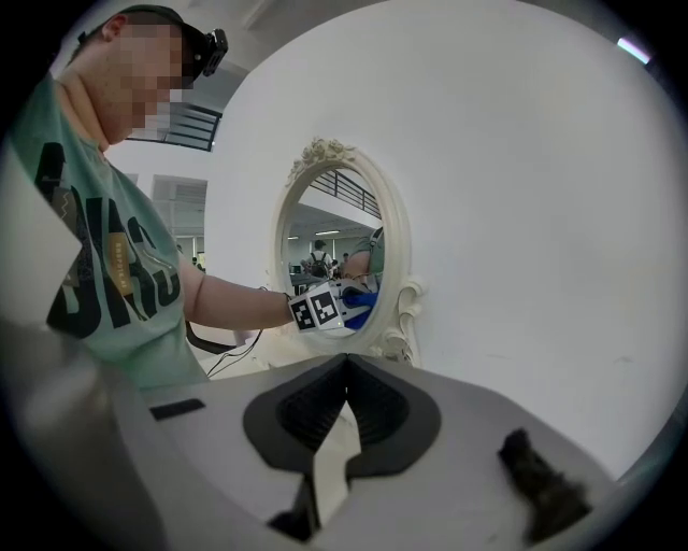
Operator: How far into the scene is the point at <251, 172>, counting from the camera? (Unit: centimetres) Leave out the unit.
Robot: 78
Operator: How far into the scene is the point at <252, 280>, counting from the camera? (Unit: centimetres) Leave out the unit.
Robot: 84
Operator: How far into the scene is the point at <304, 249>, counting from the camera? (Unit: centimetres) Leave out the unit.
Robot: 61
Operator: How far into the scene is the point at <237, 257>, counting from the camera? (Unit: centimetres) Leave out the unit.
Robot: 96
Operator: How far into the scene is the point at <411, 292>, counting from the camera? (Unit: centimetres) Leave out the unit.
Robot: 34
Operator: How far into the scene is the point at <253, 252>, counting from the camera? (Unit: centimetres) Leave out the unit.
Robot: 80
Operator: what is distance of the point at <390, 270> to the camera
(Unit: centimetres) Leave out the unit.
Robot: 36
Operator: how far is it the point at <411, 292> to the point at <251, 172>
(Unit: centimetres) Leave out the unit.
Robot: 105
